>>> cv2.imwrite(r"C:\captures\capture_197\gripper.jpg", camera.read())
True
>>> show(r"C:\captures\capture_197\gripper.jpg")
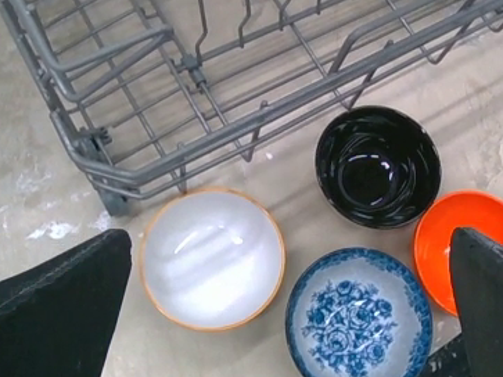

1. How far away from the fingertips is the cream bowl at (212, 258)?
32.6 centimetres
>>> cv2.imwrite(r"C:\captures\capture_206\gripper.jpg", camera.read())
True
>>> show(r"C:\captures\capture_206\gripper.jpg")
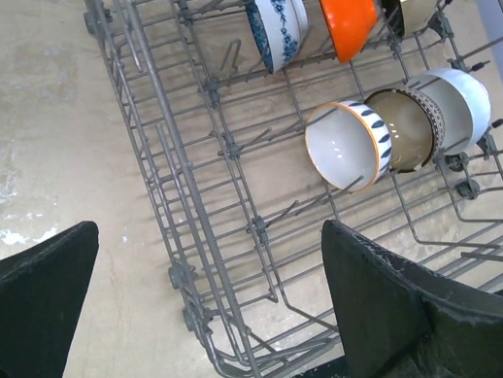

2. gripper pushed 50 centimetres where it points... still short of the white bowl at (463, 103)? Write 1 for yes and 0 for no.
0
